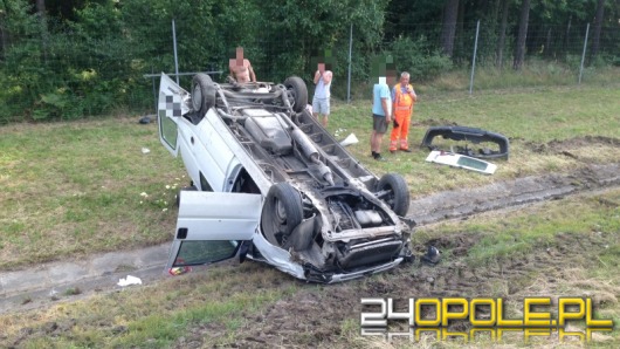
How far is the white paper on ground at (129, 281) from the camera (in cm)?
564.8
